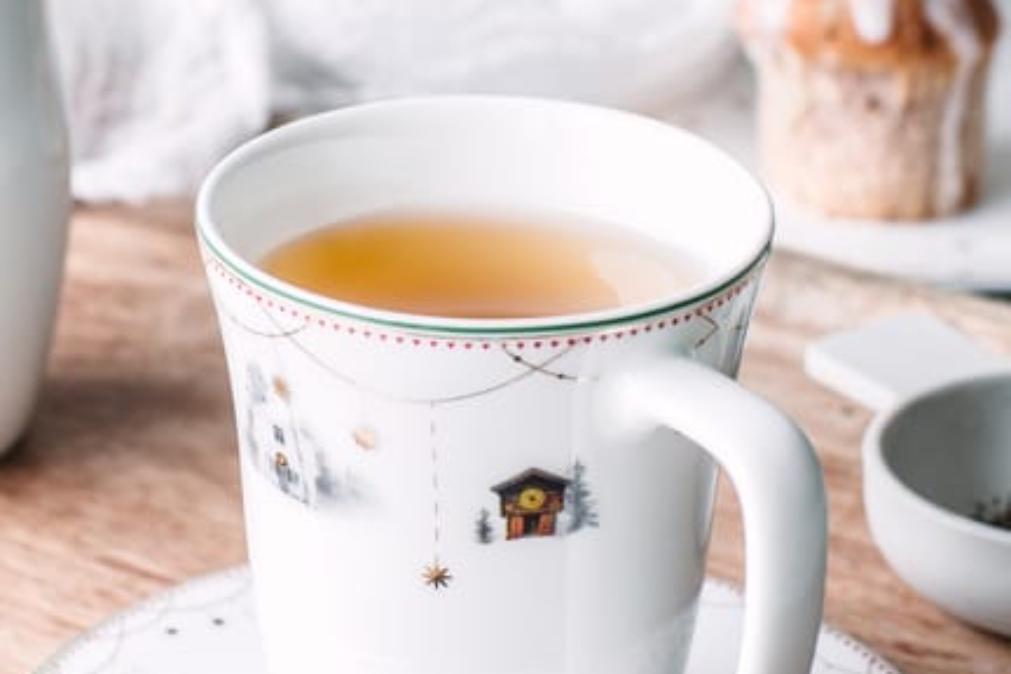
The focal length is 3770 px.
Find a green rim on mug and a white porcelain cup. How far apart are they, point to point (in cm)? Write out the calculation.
Green rim on mug: pixel (480, 326), depth ≈ 57.2 cm
White porcelain cup: pixel (506, 497), depth ≈ 58.8 cm
Gap across the image ≈ 2.7 cm
Depth gap = 58.8 − 57.2 = 1.6 cm
Distance = √(gap across the image² + depth gap²) = √(2.7² + 1.6²) = 3.1 cm
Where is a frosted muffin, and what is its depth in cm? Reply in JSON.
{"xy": [871, 71], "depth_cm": 99.4}
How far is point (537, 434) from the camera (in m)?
0.58
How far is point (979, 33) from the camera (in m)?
1.00
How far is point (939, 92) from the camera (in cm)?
98.1
